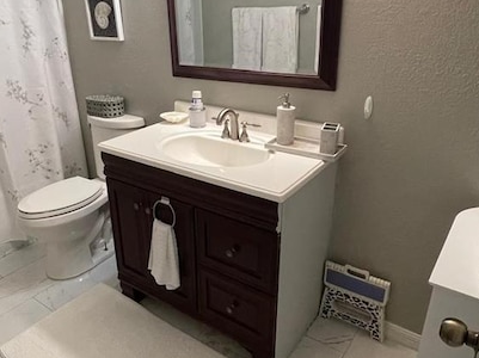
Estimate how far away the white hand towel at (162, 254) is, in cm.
161.5
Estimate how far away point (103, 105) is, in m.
2.242
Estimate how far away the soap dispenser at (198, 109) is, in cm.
186.5
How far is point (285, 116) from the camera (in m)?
1.615
